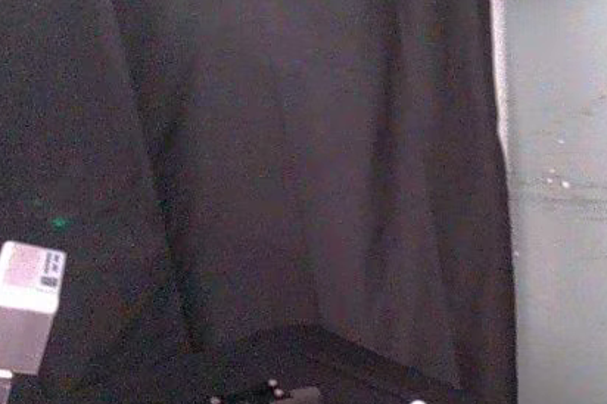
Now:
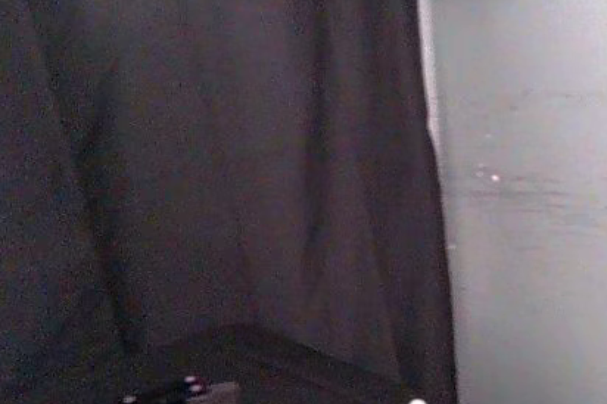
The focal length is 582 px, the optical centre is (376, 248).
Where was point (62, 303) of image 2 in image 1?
[134, 298]
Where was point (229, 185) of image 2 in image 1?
[296, 185]
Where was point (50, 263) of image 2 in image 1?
[124, 258]
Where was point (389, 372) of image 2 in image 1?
[449, 377]
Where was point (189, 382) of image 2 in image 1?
[272, 386]
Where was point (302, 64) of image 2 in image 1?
[372, 65]
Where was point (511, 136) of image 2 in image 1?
[585, 142]
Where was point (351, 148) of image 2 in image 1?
[418, 151]
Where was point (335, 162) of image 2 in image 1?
[401, 165]
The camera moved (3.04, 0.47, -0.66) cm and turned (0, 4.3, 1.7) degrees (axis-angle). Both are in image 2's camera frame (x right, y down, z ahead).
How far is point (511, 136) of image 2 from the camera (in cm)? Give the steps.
In image 1: (585, 142)
Lens distortion: small
Without the rotation = (585, 142) rotated by (0, -4.3, -1.7) degrees = (534, 139)
Shift in x = 534 - 511 = 23 px
Pixels from centre = 534 - 376 = 158 px
Depth = (focal length * move right - pixels from centre * move ahead) / shift = (582 * 3.04 - 158 * (-0.66)) / 23 = (1769.28 - (-104.28)) / 23 = 1873.56 / 23 = 81.5 cm
